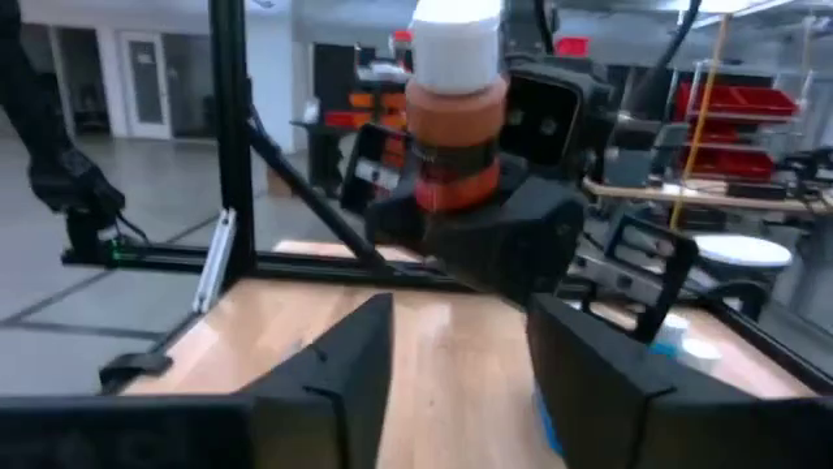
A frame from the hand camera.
The bottle located at (456,124) closer than 0.06 meters to the fingertips? Reply YES or NO. NO
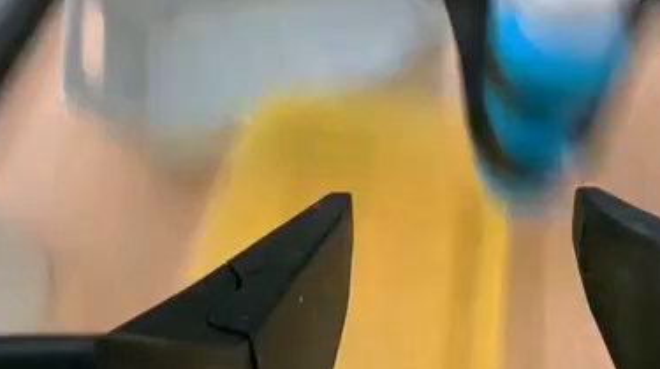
The bottle located at (551,51) closer than 0.08 meters to the fingertips? Reply YES or NO. YES
